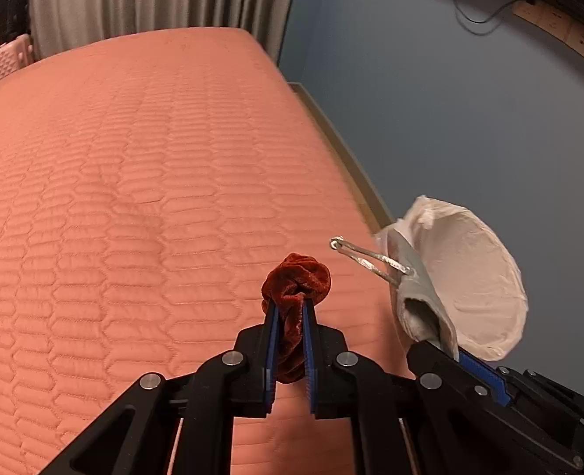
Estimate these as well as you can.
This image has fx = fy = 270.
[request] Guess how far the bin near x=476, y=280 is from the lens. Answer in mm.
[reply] 407 millimetres.
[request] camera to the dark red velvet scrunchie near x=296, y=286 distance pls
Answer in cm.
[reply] 12.1 centimetres.
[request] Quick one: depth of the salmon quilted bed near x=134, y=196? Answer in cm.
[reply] 28.4 centimetres.
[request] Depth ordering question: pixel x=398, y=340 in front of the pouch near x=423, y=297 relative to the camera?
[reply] No.
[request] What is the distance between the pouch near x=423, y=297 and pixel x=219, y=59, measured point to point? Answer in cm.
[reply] 73.4 centimetres.
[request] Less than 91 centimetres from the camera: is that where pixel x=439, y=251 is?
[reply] Yes.
